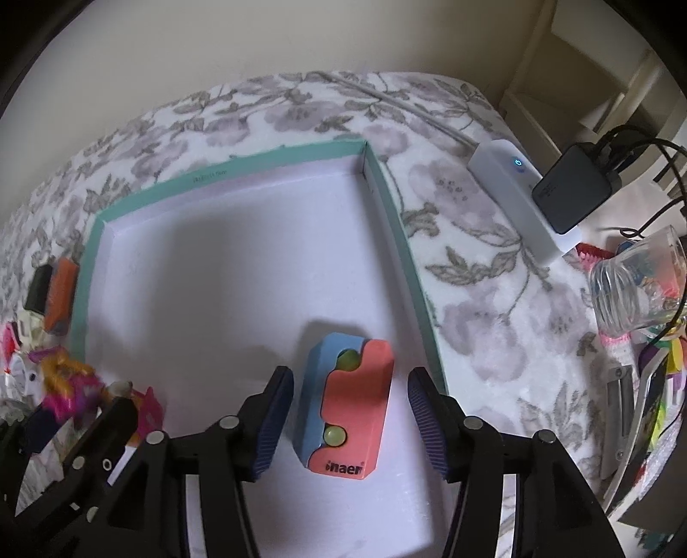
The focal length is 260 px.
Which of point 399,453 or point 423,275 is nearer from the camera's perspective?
point 399,453

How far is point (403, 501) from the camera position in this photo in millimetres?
118

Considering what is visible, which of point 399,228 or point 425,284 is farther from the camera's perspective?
point 425,284

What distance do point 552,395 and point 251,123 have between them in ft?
1.15

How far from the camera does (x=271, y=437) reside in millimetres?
83

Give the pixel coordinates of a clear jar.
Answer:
(636, 283)

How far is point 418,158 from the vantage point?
0.20 meters

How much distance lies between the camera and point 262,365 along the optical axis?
0.457 feet

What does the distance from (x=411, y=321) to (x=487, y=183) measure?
0.15m

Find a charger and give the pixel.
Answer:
(573, 189)

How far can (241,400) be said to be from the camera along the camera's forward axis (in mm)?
132

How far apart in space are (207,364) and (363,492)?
0.12 meters

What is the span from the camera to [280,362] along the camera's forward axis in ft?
0.46

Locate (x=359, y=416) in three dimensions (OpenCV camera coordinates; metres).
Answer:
(0.005, 0.053, 0.114)

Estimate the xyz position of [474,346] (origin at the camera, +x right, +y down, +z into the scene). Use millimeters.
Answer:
(78, 27, 150)

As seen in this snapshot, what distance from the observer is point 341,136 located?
0.20 meters

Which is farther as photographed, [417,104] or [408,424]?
[417,104]

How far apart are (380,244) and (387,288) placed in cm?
3.0

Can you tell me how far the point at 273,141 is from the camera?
0.20 meters

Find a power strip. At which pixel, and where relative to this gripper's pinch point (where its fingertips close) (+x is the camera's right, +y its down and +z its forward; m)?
(524,202), offset (0.135, -0.114, 0.032)
